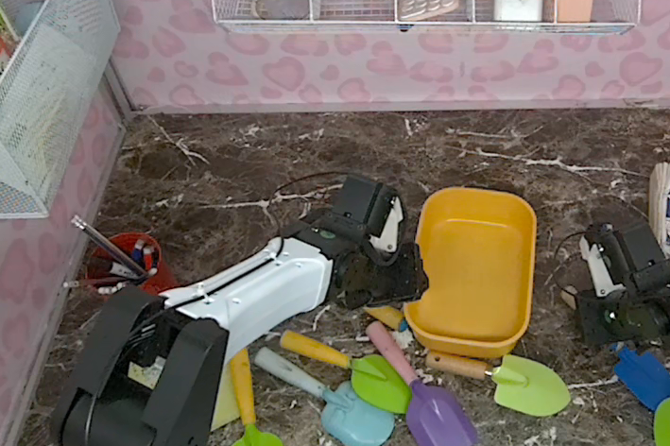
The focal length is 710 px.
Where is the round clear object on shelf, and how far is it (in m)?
(277, 1), 0.948 m
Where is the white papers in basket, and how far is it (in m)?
(45, 77), 0.874 m
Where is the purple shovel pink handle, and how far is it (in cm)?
(442, 428), 86.8 cm
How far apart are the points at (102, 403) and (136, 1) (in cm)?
78.4
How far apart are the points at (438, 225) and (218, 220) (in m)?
0.340
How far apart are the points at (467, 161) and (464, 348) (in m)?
0.354
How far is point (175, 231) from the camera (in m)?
1.078
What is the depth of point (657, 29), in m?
1.155
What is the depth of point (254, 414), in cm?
88.3
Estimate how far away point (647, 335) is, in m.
0.730
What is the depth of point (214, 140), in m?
1.197
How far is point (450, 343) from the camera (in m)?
0.895
